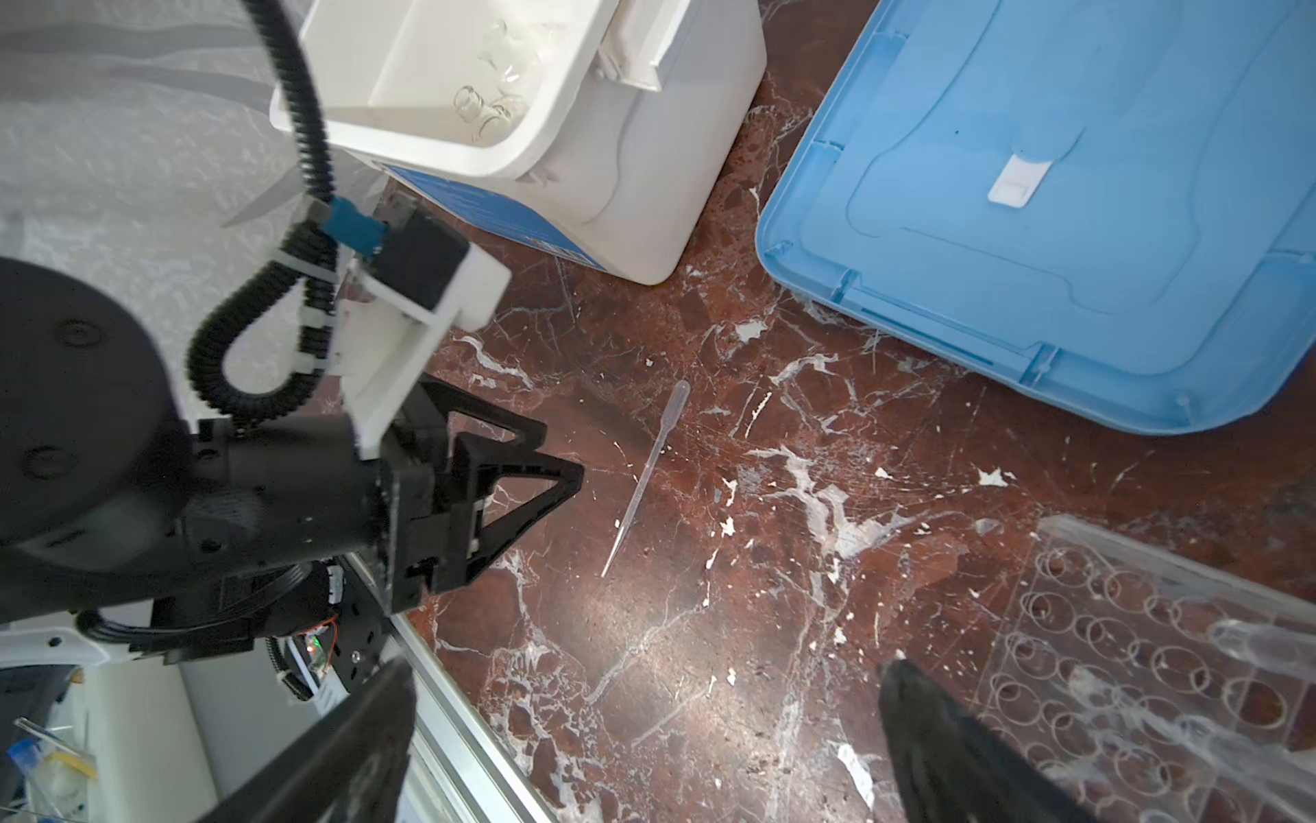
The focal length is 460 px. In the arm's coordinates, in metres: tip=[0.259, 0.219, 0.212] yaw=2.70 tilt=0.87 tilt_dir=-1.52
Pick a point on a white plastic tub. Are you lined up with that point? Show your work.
White plastic tub: pixel (600, 95)
Spot straight below the gripper: (809, 598)
Error right in the picture ~ -0.048 m
Error up in the picture ~ 0.222 m
Picture right, in the arm's axes = (cos(yaw), sin(yaw)) = (cos(2.70), sin(2.70)) = (-0.904, 0.427)
Picture up, in the arm's axes = (-sin(yaw), cos(yaw)) = (-0.427, -0.904)
Move = error right * picture right + error up * picture up = -0.048 * (-0.904, 0.427) + 0.222 * (-0.427, -0.904) = (-0.051, -0.221) m
Goal = tip + move = (0.259, 0.219) + (-0.051, -0.221) = (0.208, -0.002) m
Distance to move = sqrt((-0.051)**2 + (-0.221)**2) = 0.227 m
Lined up (within 0.02 m)? 0.227 >= 0.02, so no
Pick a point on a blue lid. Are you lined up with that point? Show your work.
Blue lid: pixel (1112, 276)
Spot straight below the gripper: (809, 598)
Error right in the picture ~ 0.158 m
Error up in the picture ~ 0.145 m
Picture right, in the arm's axes = (cos(yaw), sin(yaw)) = (cos(2.70), sin(2.70)) = (-0.904, 0.427)
Picture up, in the arm's axes = (-sin(yaw), cos(yaw)) = (-0.427, -0.904)
Move = error right * picture right + error up * picture up = 0.158 * (-0.904, 0.427) + 0.145 * (-0.427, -0.904) = (-0.205, -0.064) m
Goal = tip + move = (0.259, 0.219) + (-0.205, -0.064) = (0.054, 0.155) m
Distance to move = sqrt((-0.205)**2 + (-0.064)**2) = 0.215 m
Lined up (within 0.02 m)? 0.215 >= 0.02, so no
